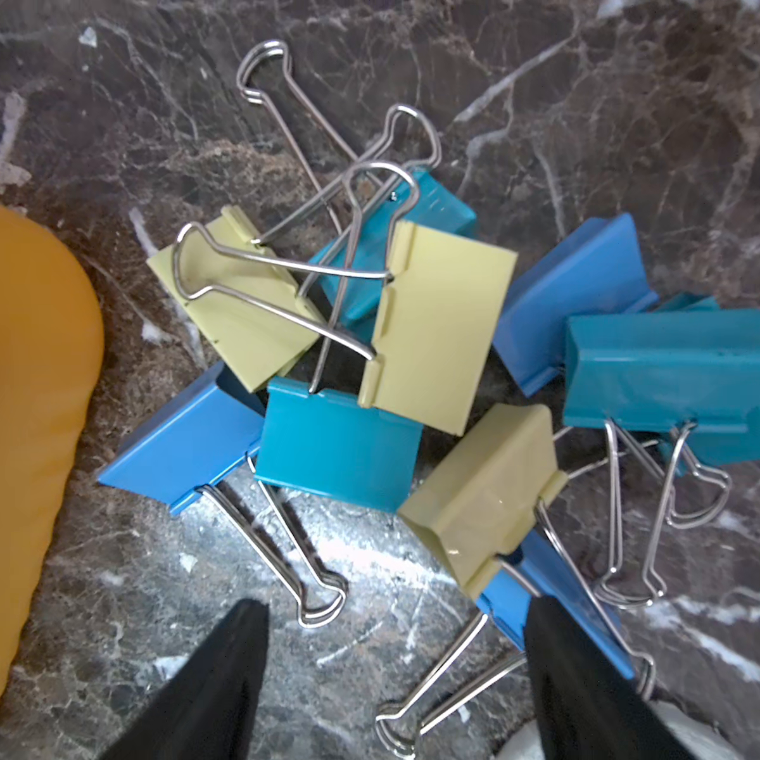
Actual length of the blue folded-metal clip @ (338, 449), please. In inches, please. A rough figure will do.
2 inches
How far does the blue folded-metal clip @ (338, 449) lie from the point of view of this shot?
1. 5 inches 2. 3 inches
1.
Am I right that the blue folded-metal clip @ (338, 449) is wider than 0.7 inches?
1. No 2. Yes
2.
